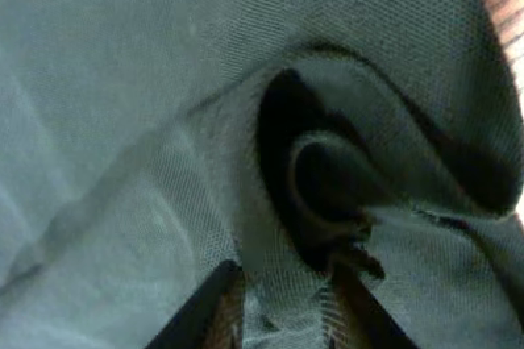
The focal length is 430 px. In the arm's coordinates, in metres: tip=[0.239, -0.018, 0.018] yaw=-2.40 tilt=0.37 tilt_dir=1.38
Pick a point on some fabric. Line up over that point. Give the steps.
Fabric: pixel (124, 41)
Spot straight below the gripper: (279, 284)
Offset right in the image: about -0.048 m
Offset up in the image: about 0.039 m
Image right, in the arm's axes = (cos(yaw), sin(yaw)) = (cos(-2.40), sin(-2.40)) = (-0.737, -0.675)
Image up, in the arm's axes = (-sin(yaw), cos(yaw)) = (0.675, -0.737)
Move = offset right * image right + offset up * image up = -0.048 * (-0.737, -0.675) + 0.039 * (0.675, -0.737) = (0.062, 0.004) m
Target = tip + move = (0.239, -0.018) + (0.062, 0.004) = (0.301, -0.014) m
Distance to move = sqrt(0.062^2 + 0.004^2) = 0.062 m
Lined up before moving (within 0.02 m)? 0.062 >= 0.02, so no
